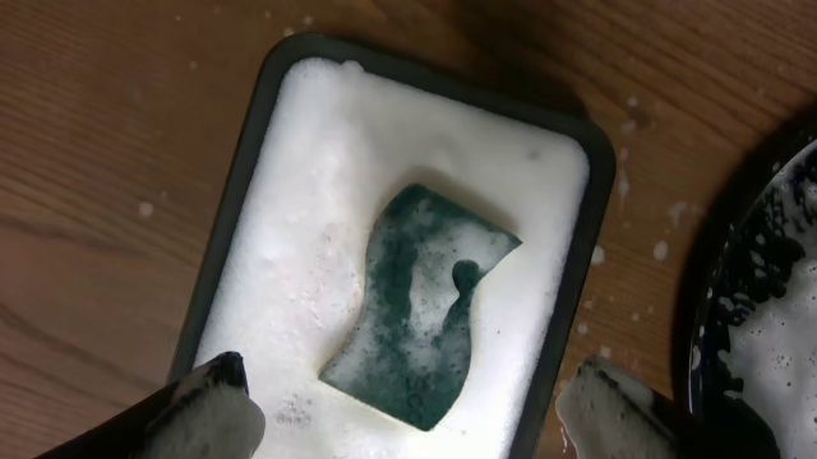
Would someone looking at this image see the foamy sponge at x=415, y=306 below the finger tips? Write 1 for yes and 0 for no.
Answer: 0
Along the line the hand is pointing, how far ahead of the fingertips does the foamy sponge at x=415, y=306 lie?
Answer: 4.1 inches
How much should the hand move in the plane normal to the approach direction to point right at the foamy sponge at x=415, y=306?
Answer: right: 0.1 inches; down: 2.2 inches
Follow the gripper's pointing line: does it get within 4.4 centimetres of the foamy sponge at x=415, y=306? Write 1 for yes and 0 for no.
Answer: 0
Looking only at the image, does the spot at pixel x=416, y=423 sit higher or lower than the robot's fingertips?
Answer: lower
